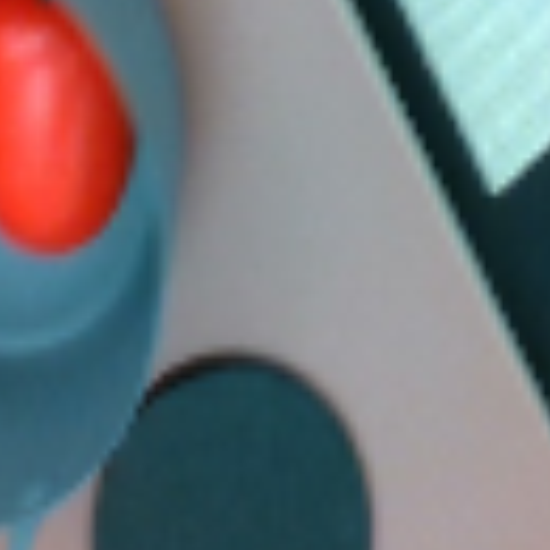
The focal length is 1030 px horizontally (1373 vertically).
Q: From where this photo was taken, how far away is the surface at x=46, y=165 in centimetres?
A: By my estimate, the surface at x=46, y=165 is 31.0 cm from the camera.
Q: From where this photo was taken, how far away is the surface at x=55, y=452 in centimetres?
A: By my estimate, the surface at x=55, y=452 is 32.3 cm from the camera.
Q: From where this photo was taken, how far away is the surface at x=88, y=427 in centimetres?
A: By my estimate, the surface at x=88, y=427 is 31.9 cm from the camera.
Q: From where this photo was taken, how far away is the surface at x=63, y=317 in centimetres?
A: By my estimate, the surface at x=63, y=317 is 34.2 cm from the camera.
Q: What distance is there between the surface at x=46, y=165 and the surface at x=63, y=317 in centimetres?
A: The Euclidean distance from the surface at x=46, y=165 to the surface at x=63, y=317 measures 4.8 cm.
